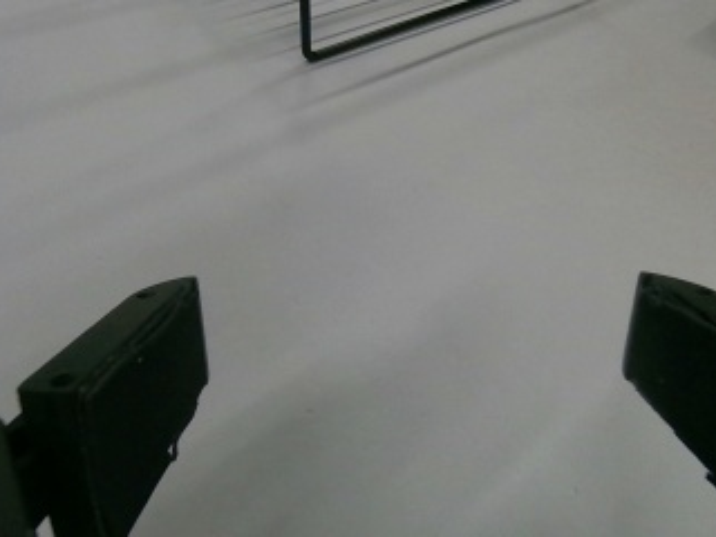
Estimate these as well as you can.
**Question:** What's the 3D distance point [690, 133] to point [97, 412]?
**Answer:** Estimated: 0.255 metres.

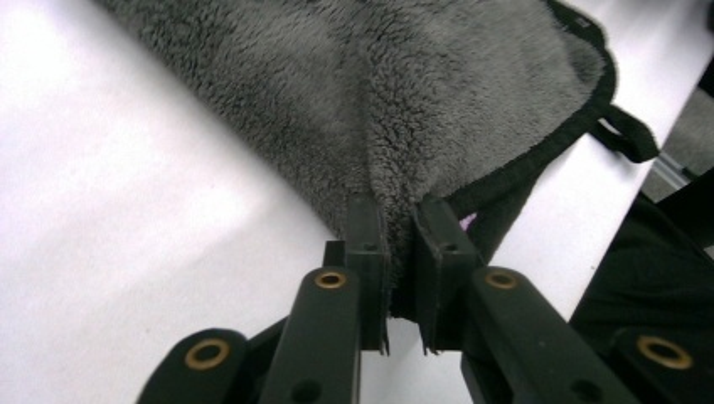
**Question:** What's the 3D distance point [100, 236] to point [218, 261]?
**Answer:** Estimated: 0.035 metres.

